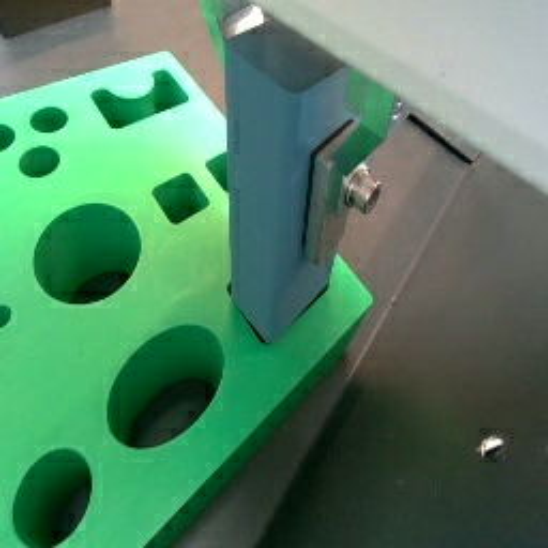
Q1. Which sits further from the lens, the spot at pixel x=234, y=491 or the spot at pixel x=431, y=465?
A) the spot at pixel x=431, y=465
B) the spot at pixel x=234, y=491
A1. B)

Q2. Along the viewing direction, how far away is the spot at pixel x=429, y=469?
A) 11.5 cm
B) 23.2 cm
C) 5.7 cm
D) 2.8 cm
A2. A)

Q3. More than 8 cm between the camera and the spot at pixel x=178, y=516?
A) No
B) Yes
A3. B)

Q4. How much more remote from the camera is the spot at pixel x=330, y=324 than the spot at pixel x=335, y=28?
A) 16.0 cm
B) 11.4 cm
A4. B)

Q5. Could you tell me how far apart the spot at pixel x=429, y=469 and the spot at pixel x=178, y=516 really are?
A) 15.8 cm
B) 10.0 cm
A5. B)

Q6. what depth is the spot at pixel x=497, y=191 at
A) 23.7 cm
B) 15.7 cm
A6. A)

